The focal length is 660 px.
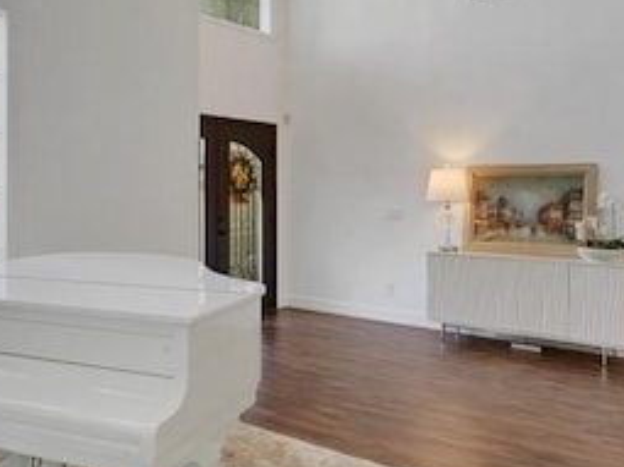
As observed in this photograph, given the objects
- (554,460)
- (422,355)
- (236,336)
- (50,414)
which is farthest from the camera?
(422,355)

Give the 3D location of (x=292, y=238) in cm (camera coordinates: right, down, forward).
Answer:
(-26, 4, 730)

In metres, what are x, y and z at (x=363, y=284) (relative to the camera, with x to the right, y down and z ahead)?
(0.47, 0.50, 6.86)

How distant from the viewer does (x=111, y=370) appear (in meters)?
1.80

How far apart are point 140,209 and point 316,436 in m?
1.89

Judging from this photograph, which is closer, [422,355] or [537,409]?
[537,409]

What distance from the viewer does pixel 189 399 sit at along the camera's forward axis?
1.72 meters

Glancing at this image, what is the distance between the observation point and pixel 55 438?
169 centimetres

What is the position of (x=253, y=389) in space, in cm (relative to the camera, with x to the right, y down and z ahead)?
(-20, 50, 217)

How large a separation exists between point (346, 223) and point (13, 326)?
5.19m

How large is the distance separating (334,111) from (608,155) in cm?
262

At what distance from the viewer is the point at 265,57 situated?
699cm

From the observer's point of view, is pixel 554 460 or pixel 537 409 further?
pixel 537 409

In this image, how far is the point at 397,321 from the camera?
6630mm

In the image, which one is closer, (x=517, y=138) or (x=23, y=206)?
(x=23, y=206)

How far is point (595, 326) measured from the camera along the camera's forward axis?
208 inches

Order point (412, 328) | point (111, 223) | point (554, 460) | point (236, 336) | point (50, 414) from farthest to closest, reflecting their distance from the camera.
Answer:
point (412, 328), point (111, 223), point (554, 460), point (236, 336), point (50, 414)

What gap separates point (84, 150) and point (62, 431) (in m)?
2.66

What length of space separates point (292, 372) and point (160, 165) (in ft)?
5.74

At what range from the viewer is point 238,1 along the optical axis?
682 cm

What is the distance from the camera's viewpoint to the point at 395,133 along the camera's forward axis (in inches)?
258

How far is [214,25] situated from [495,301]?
362cm

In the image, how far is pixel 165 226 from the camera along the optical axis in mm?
4611
